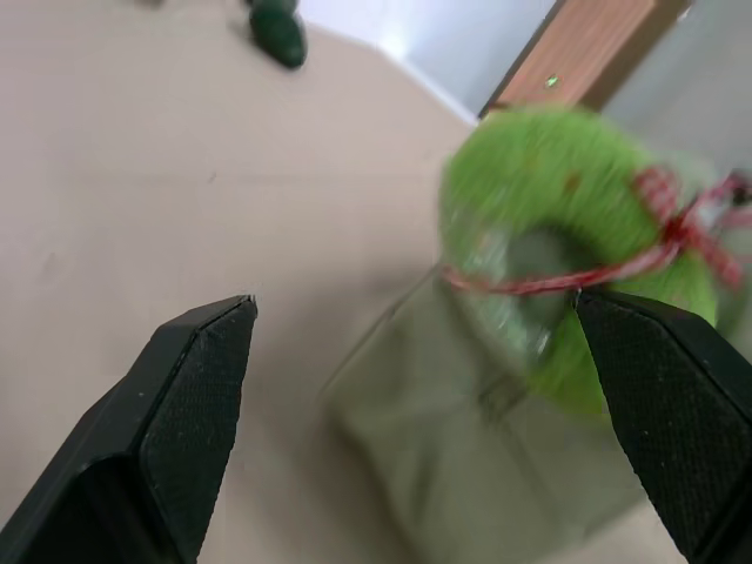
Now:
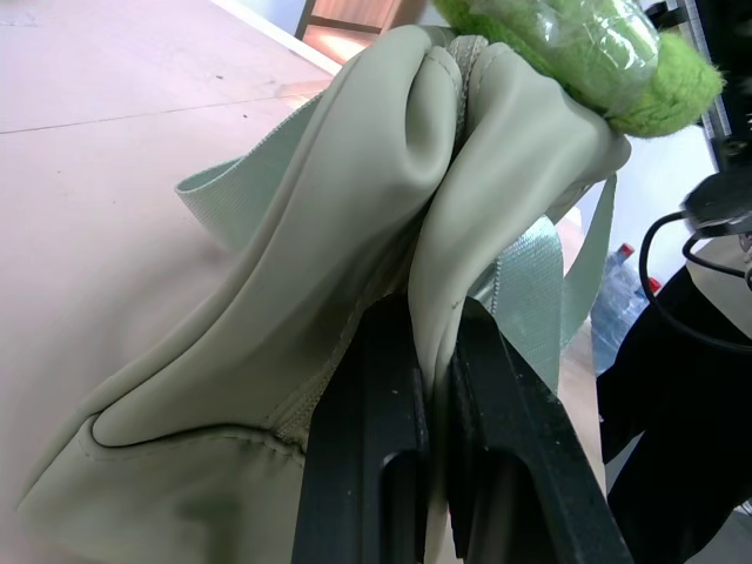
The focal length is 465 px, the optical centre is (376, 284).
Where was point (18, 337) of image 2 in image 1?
[302, 345]
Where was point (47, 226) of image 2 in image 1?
[317, 266]
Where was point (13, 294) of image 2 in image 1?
[299, 312]
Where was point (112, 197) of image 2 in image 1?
[356, 253]
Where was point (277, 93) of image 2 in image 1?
hidden
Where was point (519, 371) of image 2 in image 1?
on the gripper
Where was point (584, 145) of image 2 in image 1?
out of view
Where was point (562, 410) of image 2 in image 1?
on the gripper
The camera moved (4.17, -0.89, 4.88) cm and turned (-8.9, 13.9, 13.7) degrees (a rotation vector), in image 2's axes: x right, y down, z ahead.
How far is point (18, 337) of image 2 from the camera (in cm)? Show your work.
In image 1: (302, 345)
Lens distortion: small
With the camera's turn undone = (302, 345) rotated by (8.9, -13.9, -13.7) degrees = (191, 305)
Shift in x = 191 − 18 = 173 px
Pixels from centre = 191 − 376 = -185 px
Depth = (focal length × move right − pixels from centre × move ahead) ÷ shift = (465 × 4.17 − (-185) × 4.88) ÷ 173 = (1939.05 − (-902.8)) ÷ 173 = 2841.85 ÷ 173 = 16.4 cm
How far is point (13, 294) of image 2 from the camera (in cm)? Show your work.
In image 1: (299, 312)
Lens distortion: small
With the camera's turn undone = (299, 312) rotated by (8.9, -13.9, -13.7) degrees = (178, 272)
Shift in x = 178 − 13 = 165 px
Pixels from centre = 178 − 376 = -198 px
Depth = (focal length × move right − pixels from centre × move ahead) ÷ shift = (465 × 4.17 − (-198) × 4.88) ÷ 165 = (1939.05 − (-966.24)) ÷ 165 = 2905.29 ÷ 165 = 17.6 cm
